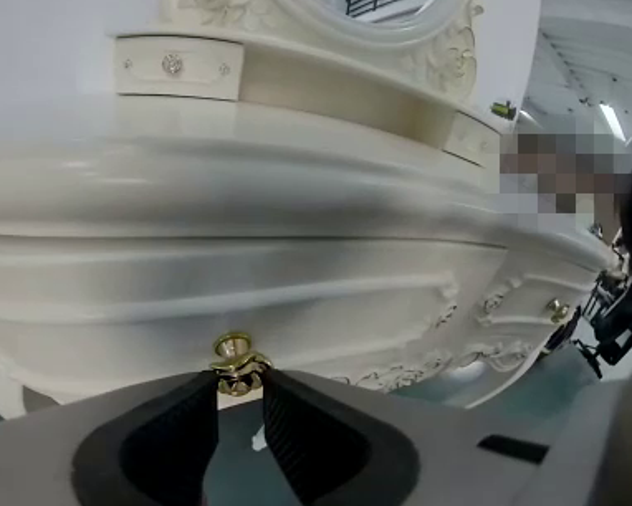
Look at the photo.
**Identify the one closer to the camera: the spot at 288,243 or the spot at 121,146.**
spot at 121,146

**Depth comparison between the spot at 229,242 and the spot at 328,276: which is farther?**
spot at 328,276

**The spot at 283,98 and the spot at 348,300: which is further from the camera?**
spot at 283,98

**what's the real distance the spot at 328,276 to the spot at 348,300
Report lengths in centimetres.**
2.1

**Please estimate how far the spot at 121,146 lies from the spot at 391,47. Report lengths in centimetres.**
54.3

